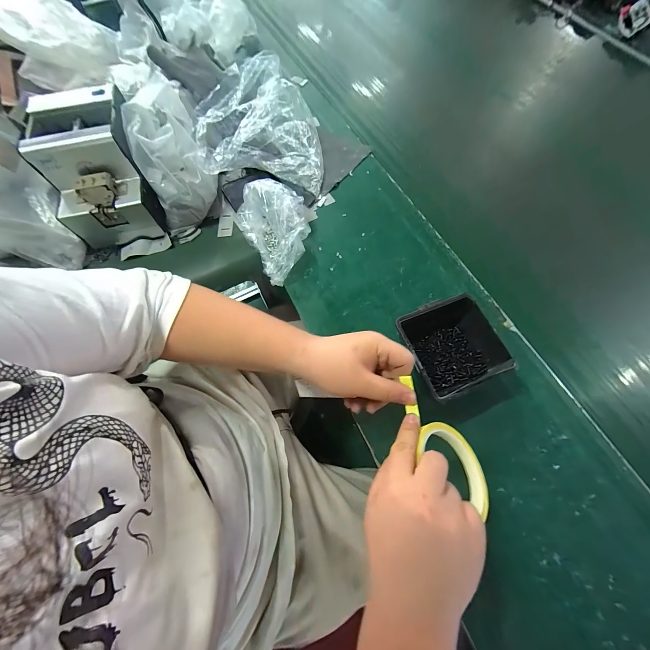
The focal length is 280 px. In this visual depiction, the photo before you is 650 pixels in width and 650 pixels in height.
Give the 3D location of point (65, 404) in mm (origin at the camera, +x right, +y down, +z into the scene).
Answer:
(-191, 59, 209)

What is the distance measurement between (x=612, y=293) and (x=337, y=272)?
2.274 feet

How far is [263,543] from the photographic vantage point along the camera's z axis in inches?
14.68

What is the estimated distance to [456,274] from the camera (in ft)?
1.563

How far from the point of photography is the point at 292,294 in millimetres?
465

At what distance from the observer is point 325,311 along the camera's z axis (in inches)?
17.79

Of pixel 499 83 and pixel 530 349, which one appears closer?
pixel 530 349

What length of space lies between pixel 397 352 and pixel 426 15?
4.303 feet

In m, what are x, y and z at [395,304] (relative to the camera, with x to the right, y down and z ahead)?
(0.113, -0.032, 0.457)

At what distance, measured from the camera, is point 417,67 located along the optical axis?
3.565ft

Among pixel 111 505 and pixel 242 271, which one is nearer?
pixel 111 505

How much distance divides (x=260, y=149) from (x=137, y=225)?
10.10 inches

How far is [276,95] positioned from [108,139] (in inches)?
11.38

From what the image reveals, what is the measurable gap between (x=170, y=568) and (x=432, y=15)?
1.528 meters

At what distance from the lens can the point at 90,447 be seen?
21.2 centimetres

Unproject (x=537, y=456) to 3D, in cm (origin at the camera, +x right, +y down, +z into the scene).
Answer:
(29.0, 18.0, 38.7)

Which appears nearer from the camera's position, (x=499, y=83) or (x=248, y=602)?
(x=248, y=602)

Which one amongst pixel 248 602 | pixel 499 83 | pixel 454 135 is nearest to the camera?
pixel 248 602

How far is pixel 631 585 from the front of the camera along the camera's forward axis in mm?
317

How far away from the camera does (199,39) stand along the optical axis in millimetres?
641

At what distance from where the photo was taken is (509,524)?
367 mm

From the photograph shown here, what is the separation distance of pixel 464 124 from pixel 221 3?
0.878m

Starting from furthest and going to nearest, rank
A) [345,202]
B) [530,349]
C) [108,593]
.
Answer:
[345,202], [530,349], [108,593]
